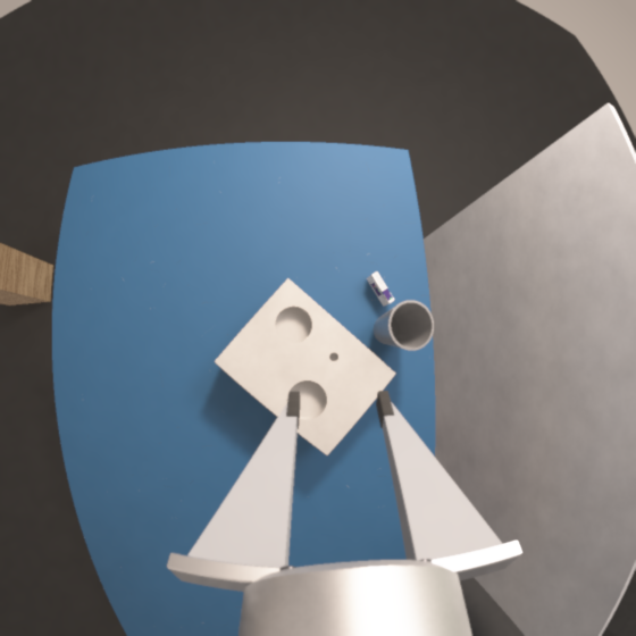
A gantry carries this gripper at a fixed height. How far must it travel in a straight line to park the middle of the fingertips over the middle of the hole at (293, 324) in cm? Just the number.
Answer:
5.5
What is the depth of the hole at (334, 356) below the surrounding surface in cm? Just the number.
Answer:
0.9
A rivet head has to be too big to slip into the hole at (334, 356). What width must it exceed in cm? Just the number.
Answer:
1.2
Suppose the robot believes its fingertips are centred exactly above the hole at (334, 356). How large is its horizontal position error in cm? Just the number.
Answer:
4.5
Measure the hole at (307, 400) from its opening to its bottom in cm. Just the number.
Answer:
1.6
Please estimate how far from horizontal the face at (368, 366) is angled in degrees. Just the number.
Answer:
0
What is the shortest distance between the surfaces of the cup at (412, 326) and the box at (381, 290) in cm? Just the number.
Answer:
1.2
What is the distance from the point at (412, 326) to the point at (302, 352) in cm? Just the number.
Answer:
16.9
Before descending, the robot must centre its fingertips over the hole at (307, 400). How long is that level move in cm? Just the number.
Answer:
4.3
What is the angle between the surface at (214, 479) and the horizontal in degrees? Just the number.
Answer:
0
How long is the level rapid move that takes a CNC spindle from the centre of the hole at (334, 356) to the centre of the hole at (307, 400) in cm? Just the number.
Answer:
6.5
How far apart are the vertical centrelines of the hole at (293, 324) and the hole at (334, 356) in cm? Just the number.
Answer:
6.6
